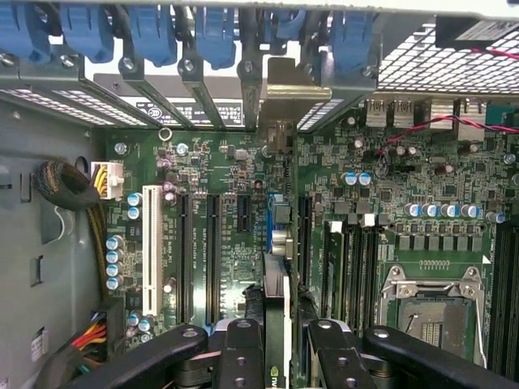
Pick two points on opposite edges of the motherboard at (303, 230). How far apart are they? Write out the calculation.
Real size ≈ 27.2 cm
Edges: (108, 221), (494, 239)
Size in the image = √((494 − 108)² + (239 − 221)²) = 386 px
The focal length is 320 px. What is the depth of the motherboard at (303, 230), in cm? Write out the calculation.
Distance = focal length × real size ÷ size in the image = 320 × 27.2 ÷ 386 = 22.5 cm
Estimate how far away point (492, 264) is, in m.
0.227
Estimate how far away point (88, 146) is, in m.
0.206
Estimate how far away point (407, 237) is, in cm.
21.7
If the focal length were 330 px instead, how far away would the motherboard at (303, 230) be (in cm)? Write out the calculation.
Distance = focal length × real size ÷ size in the image = 330 × 27.2 ÷ 386 = 23.3 cm
